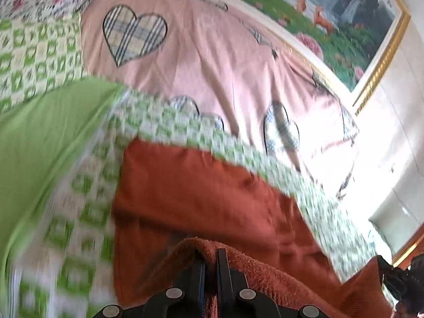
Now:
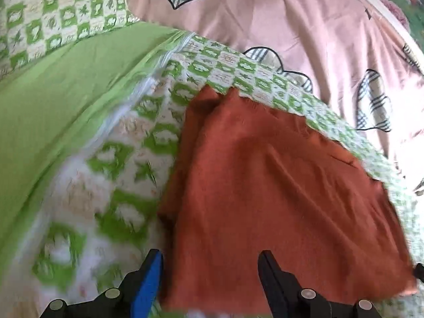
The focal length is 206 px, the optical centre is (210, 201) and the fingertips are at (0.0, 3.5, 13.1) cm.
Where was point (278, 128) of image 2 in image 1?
[186, 161]
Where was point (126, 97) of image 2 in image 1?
[86, 145]
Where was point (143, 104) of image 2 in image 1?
[97, 149]
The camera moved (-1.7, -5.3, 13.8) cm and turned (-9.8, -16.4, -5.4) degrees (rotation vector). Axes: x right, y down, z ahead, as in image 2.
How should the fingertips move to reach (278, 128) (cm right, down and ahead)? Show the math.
Same point in image 1: (186, 161)
Lens distortion: too large to triangulate
Depth by eye ≈ 27.7 cm
Right of the camera ≈ 9.9 cm
Down from the camera ≈ -10.7 cm
Offset = (right, down, depth) − fingertips = (9.9, -10.7, 27.7) − (0.0, 3.5, 13.1) = (9.9, -14.2, 14.6) cm
Between the fingers? no
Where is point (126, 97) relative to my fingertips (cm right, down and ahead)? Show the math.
Same point in image 1: (86, 145)
Lens distortion: too large to triangulate
Depth by eye ≈ 22.6 cm
Right of the camera ≈ -10.8 cm
Down from the camera ≈ -13.4 cm
Offset = (right, down, depth) − fingertips = (-10.8, -13.4, 22.6) − (0.0, 3.5, 13.1) = (-10.8, -16.9, 9.5) cm
Between the fingers? no
